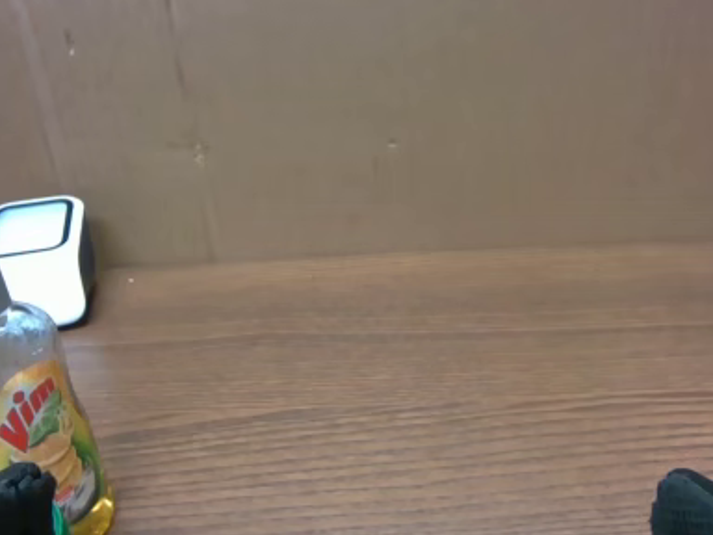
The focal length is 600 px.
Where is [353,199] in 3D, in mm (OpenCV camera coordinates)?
(-2, -69, 617)

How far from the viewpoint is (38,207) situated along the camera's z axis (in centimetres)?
56.8

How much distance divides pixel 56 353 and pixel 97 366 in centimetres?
20.1

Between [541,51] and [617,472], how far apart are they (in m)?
0.380

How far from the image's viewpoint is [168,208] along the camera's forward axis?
2.060ft

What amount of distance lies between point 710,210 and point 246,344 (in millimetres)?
483

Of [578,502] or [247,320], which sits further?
[247,320]

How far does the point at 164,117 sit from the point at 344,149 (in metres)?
0.177

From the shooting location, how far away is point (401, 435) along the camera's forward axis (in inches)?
14.89

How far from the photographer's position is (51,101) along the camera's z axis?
23.01 inches

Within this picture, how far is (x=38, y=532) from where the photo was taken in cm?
8.8

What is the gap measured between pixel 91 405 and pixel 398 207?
34.0 cm

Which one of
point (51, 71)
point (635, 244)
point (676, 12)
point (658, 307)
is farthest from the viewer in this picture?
point (635, 244)

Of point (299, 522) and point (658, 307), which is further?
point (658, 307)

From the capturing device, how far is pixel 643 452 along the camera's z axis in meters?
0.348

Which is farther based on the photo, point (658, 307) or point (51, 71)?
point (51, 71)

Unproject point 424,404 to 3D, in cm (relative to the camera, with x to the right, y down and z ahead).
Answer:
(4.6, 9.2, 40.4)

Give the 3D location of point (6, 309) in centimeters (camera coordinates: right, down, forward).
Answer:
(-15.8, 1.9, 27.2)

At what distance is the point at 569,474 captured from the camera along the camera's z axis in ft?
1.106

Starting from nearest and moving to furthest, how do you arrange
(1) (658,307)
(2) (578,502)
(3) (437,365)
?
(2) (578,502), (3) (437,365), (1) (658,307)

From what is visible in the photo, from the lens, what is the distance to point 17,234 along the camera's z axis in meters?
0.541

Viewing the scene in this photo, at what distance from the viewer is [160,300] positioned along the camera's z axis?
573 millimetres

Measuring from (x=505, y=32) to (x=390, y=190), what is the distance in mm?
181
